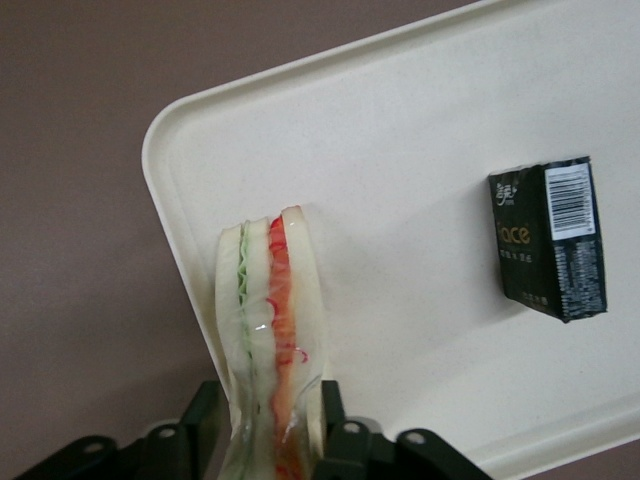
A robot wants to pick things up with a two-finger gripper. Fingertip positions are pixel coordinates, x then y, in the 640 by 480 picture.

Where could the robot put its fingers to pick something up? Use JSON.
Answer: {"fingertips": [[517, 320], [559, 154]]}

